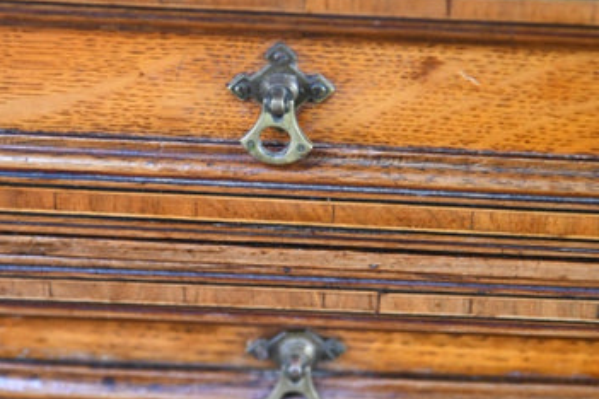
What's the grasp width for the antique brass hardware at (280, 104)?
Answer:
about 4.2cm
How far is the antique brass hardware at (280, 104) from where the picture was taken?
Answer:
about 72.1cm
